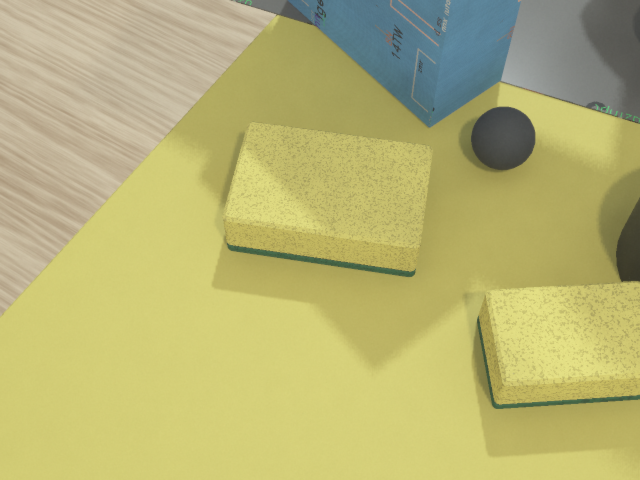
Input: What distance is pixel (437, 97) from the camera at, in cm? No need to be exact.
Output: It's 56 centimetres away.
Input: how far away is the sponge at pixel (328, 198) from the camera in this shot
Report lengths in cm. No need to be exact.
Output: It's roughly 52 centimetres from the lens.
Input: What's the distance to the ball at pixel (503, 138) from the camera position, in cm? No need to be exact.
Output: Maybe 54 centimetres.
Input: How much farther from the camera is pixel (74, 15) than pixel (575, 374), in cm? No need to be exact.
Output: by 112 centimetres
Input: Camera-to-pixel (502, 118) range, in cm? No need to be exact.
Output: It's roughly 54 centimetres from the lens.
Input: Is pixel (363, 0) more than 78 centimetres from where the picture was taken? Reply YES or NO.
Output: NO
